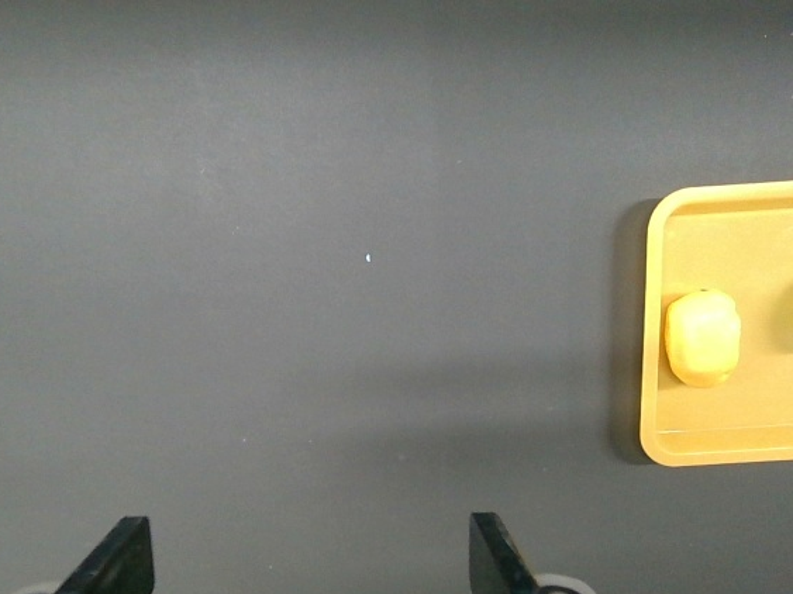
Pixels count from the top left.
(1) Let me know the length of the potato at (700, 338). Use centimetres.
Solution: close to 8.9 cm
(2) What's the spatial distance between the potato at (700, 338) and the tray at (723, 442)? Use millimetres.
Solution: Around 127 mm, point to point.
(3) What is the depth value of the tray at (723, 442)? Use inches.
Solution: I'd say 21.0 in.
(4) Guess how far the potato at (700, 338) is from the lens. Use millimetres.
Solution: Maybe 484 mm.
